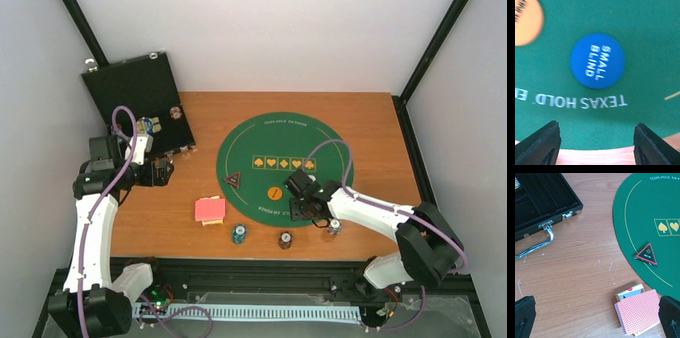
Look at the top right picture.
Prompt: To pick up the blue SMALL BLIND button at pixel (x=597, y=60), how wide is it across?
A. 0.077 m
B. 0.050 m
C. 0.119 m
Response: B

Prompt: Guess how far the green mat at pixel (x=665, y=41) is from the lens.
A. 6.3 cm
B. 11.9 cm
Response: B

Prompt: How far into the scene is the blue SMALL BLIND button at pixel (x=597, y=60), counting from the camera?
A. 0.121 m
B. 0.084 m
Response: A

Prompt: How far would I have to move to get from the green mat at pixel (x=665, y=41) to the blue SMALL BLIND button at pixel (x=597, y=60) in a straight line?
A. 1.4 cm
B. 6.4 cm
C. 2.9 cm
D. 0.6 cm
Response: B

